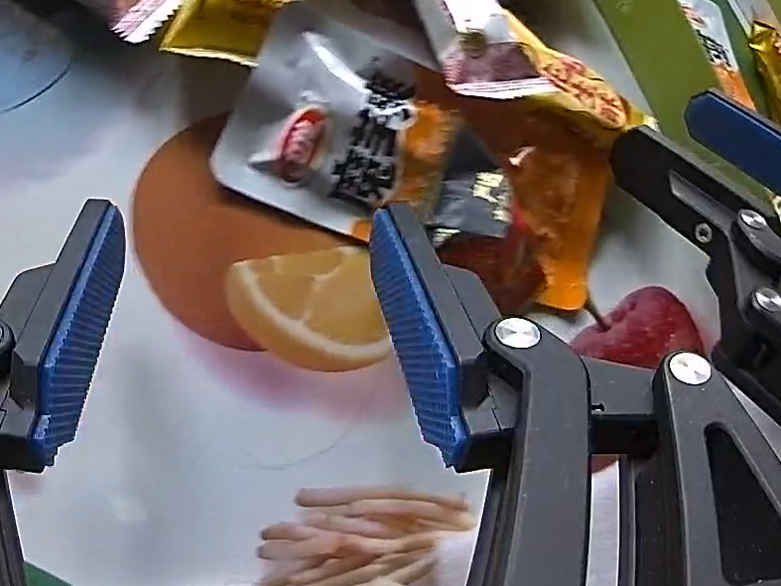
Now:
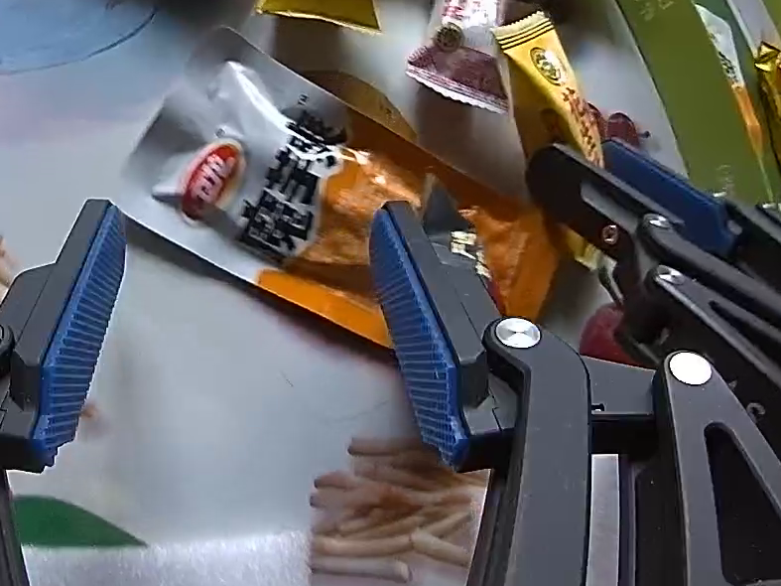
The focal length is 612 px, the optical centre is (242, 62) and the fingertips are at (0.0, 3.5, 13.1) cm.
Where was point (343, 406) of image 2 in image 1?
[290, 453]
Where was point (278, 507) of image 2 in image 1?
[223, 558]
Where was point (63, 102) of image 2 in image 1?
out of view
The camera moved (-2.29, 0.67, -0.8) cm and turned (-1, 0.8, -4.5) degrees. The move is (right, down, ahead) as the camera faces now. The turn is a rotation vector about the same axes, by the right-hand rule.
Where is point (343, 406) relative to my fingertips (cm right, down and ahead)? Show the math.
In image 1: (290, 453)
Lens distortion: too large to triangulate
Depth by eye ≈ 13.1 cm
Right of the camera ≈ 2.5 cm
Down from the camera ≈ 8.4 cm
Offset = (right, down, depth) − fingertips = (2.5, 8.4, 13.1) − (0.0, 3.5, 13.1) = (2.5, 4.9, 0.0) cm
Would the fingertips close on that exact spot? no
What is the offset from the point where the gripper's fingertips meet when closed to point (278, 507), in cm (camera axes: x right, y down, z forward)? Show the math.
In image 1: (223, 558)
Lens distortion: too large to triangulate
Depth by eye ≈ 11.5 cm
Right of the camera ≈ 0.8 cm
Down from the camera ≈ 10.4 cm
Offset = (right, down, depth) − fingertips = (0.8, 10.4, 11.5) − (0.0, 3.5, 13.1) = (0.8, 6.9, -1.6) cm
Would the fingertips close on that exact spot? no
